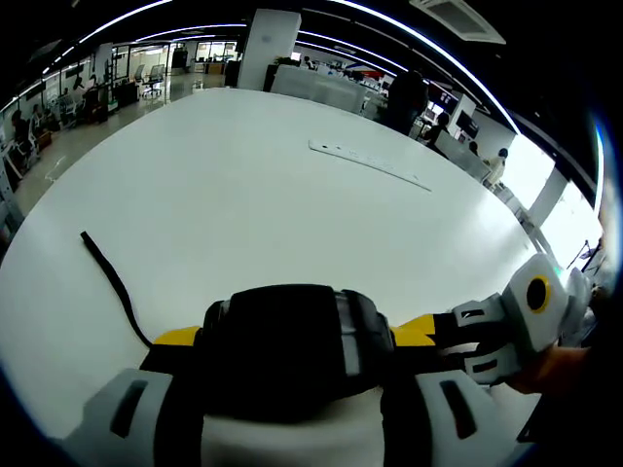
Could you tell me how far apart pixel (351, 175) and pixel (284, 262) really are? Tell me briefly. About 21.3 cm.
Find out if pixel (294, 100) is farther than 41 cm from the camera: yes
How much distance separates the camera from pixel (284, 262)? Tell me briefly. Roughly 17.3 cm.
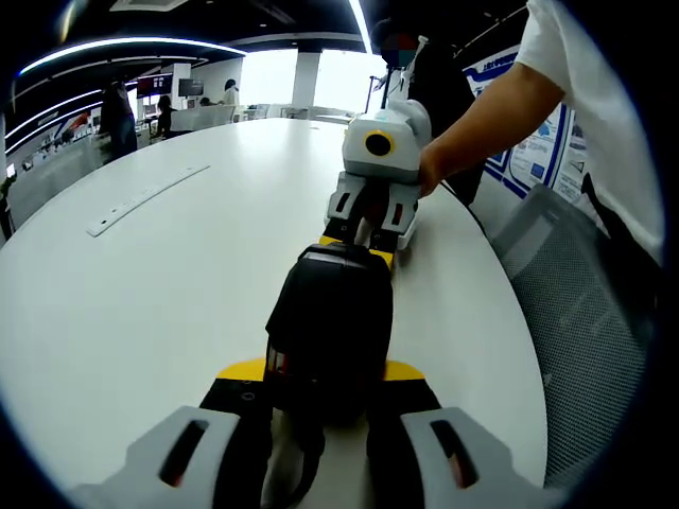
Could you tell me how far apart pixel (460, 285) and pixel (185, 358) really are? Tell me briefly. About 26.5 cm.
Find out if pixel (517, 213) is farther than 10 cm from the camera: yes
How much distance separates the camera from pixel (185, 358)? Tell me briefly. Roughly 11.4 cm.
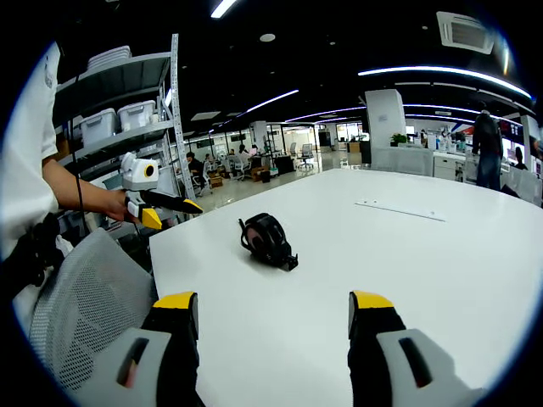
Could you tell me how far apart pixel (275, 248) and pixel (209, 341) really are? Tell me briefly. About 18.2 cm.
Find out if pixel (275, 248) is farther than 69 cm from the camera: no
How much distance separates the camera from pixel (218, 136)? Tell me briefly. Roughly 510.2 cm.
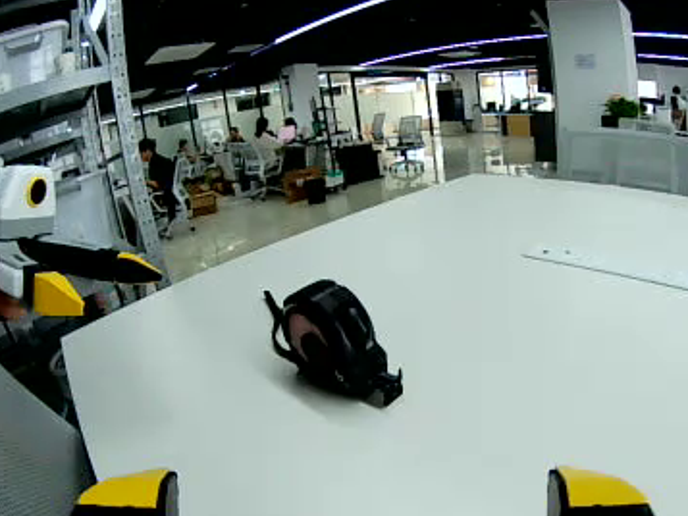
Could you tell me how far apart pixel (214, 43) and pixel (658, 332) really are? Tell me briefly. About 565.7 cm.
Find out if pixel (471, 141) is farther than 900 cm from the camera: no
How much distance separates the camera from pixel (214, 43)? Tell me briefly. Roughly 469.2 cm.
